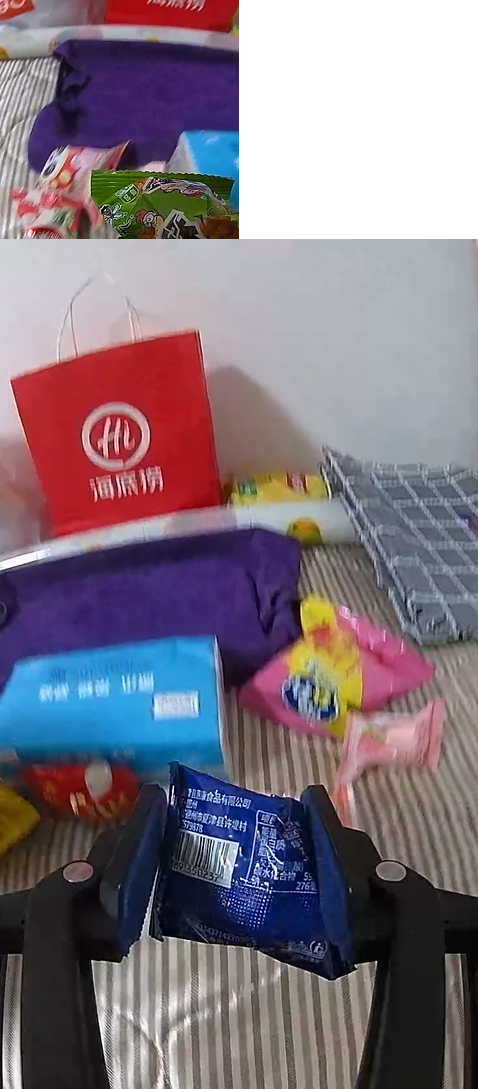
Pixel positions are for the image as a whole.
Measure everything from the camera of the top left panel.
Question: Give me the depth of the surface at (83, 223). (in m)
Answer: Roughly 0.230 m.

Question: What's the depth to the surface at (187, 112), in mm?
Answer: Somewhere near 346 mm.

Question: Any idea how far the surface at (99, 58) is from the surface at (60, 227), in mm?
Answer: Looks like 269 mm.

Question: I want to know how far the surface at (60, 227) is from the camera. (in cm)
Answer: Estimated at 20.3 cm.

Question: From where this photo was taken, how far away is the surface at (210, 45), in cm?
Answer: 42.4 cm from the camera.

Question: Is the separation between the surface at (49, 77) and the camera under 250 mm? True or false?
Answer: False

